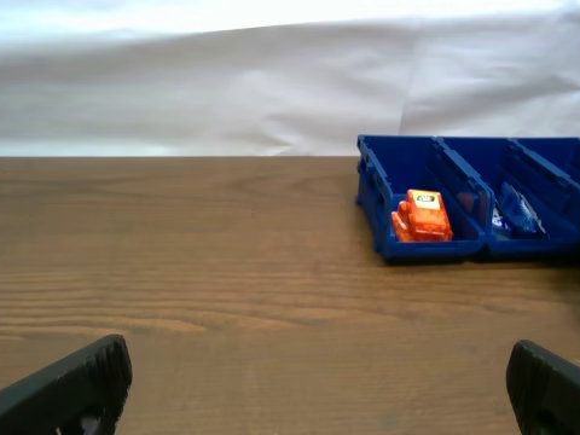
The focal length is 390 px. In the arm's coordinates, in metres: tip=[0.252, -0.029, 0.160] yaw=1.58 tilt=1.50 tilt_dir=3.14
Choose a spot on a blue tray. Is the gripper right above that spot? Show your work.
Blue tray: at (554, 168)
Spot straight below the gripper: below the picture
Error right in the picture ~ 0.245 m
Error up in the picture ~ 0.335 m
Picture right, in the arm's axes = (cos(yaw), sin(yaw)) = (cos(1.58), sin(1.58)) = (-0.009, 1.000)
Picture up, in the arm's axes = (-sin(yaw), cos(yaw)) = (-1.000, -0.009)
Move = error right * picture right + error up * picture up = 0.245 * (-0.009, 1.000) + 0.335 * (-1.000, -0.009) = (-0.337, 0.242) m
Target = tip + move = (0.252, -0.029) + (-0.337, 0.242) = (-0.085, 0.213) m
Distance to move = sqrt((-0.337)**2 + 0.242**2) = 0.415 m
Lined up (within 0.02 m)? 0.415 >= 0.02, so no
